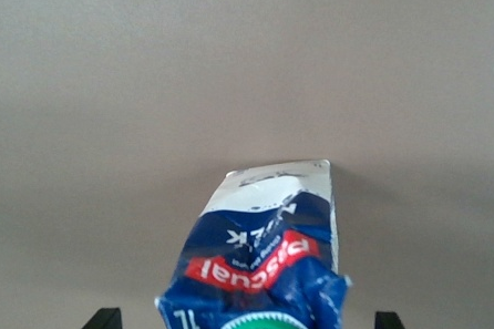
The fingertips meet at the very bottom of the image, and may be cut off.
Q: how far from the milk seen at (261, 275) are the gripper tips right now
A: Distance is 1.2 inches.
